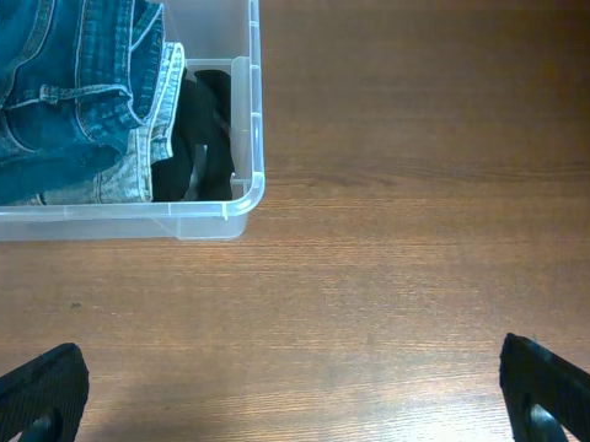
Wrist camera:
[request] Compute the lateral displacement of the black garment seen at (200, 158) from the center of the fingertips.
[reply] 7.4 centimeters to the left
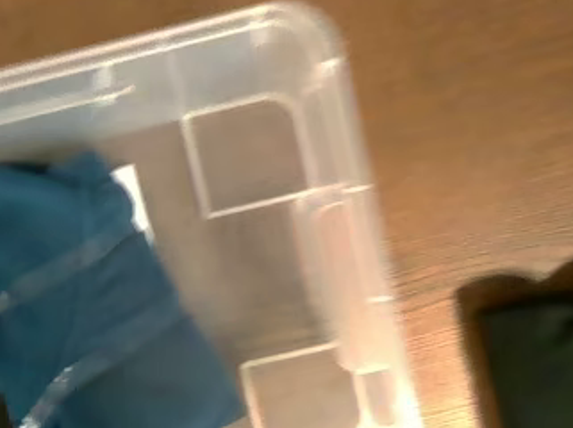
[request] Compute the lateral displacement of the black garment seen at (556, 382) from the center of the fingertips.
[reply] 17.8 centimeters to the right
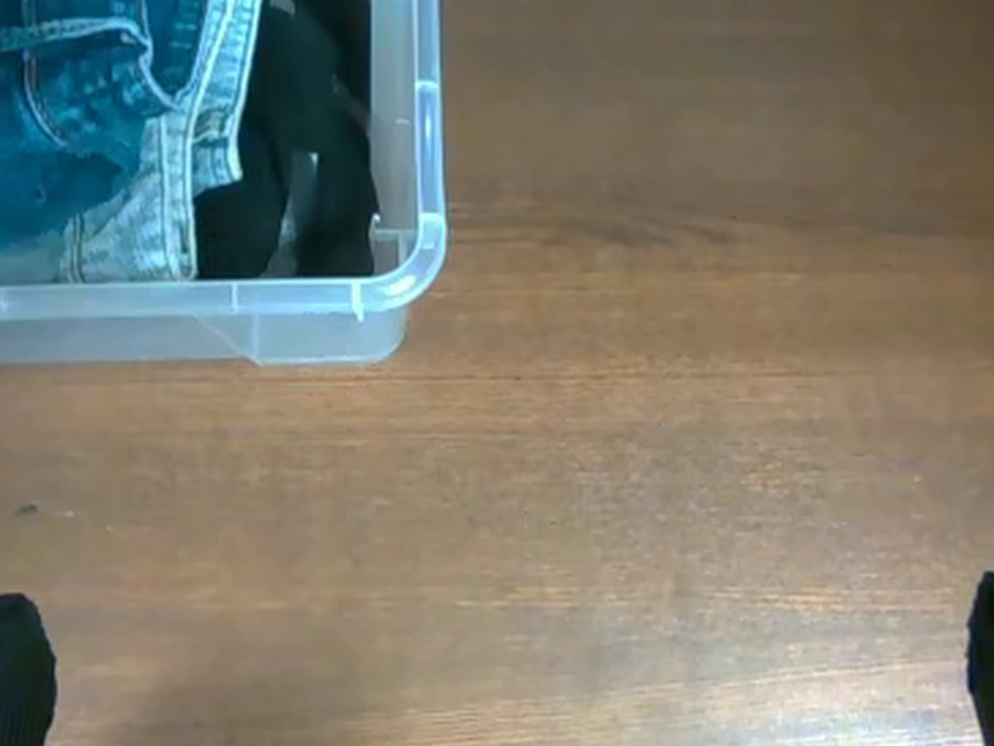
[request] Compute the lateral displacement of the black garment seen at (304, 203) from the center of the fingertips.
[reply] 7.4 centimeters to the left
